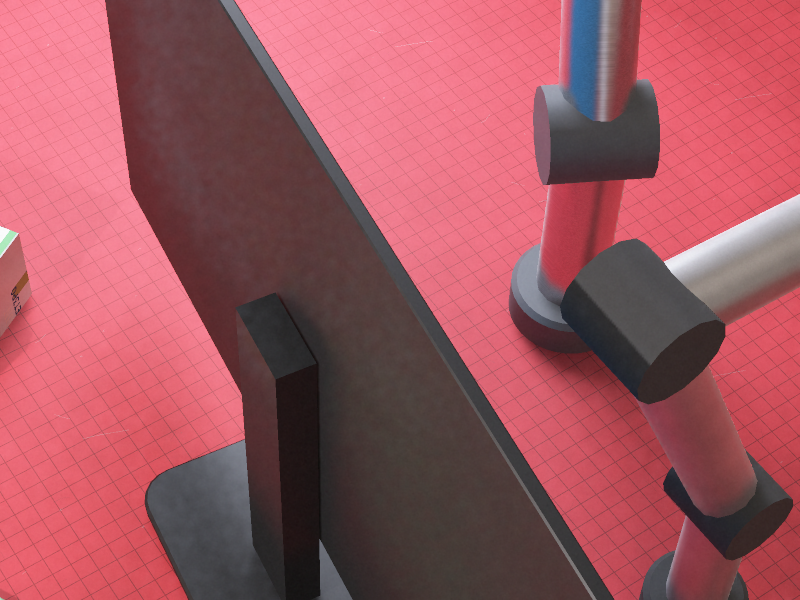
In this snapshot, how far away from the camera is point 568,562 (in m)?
0.766

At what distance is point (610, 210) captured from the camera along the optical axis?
1.285 meters

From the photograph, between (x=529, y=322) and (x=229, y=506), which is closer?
(x=229, y=506)

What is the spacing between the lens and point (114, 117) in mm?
1516

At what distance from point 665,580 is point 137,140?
46.5cm

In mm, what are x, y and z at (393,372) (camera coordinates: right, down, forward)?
(-3, 35, 903)

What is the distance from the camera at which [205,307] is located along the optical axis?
126.6cm

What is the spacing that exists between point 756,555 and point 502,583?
0.470 m

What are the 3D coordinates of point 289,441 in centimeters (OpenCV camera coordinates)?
(-6.4, 8.2, 108.0)

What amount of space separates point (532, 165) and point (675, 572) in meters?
0.420

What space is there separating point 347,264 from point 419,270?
0.520 m

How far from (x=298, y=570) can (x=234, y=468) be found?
126mm

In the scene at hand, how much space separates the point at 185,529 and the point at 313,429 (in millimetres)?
230

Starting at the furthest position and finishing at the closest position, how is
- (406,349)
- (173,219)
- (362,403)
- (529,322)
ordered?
(529,322), (173,219), (362,403), (406,349)

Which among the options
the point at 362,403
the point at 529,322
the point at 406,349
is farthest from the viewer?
the point at 529,322

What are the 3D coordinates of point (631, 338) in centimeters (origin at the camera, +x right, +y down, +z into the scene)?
(10.6, 1.8, 85.3)

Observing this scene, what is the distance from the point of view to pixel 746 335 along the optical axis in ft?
4.590

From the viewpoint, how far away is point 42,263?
1.423m

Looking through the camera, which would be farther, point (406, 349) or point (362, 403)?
point (362, 403)

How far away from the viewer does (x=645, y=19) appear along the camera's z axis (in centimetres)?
160.1

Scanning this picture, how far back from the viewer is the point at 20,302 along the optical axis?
139.0 cm

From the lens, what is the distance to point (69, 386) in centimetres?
135.5

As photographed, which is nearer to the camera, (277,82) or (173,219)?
(277,82)
